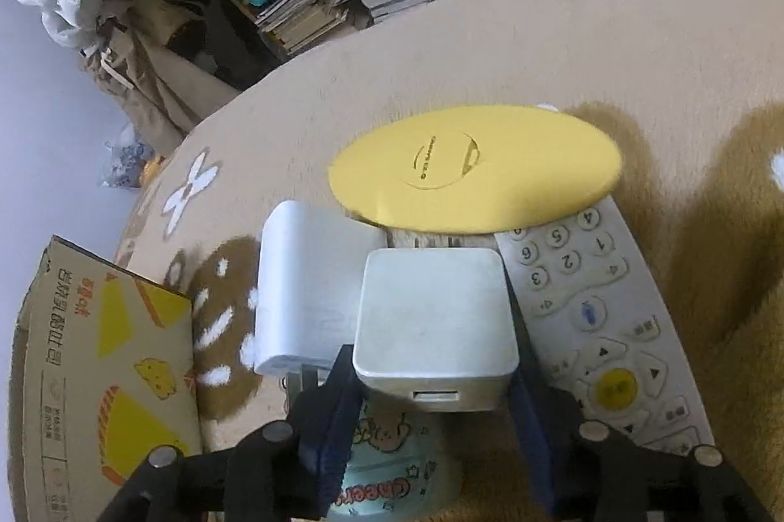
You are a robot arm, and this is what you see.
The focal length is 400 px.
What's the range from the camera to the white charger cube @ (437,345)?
Approximately 10cm

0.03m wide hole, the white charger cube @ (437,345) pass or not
No

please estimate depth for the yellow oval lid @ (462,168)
Approximately 14cm

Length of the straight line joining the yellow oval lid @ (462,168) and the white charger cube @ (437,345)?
Approximately 7cm

